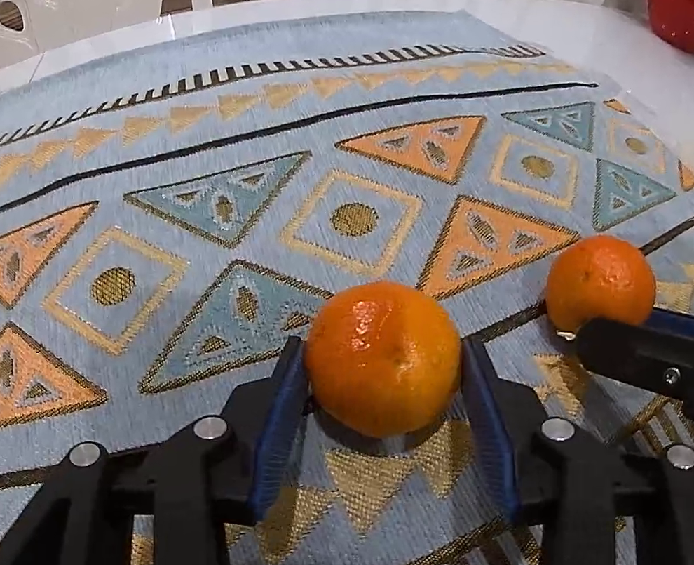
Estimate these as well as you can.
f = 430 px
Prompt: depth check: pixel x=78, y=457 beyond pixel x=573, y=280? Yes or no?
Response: no

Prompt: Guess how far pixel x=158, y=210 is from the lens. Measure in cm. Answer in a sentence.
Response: I'd say 16.7 centimetres.

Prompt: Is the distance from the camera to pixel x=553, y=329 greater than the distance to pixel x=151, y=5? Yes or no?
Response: no

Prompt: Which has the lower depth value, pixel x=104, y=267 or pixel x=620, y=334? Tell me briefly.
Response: Should be pixel x=620, y=334.

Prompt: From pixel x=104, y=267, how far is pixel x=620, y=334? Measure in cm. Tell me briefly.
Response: Somewhere around 18.3 centimetres.

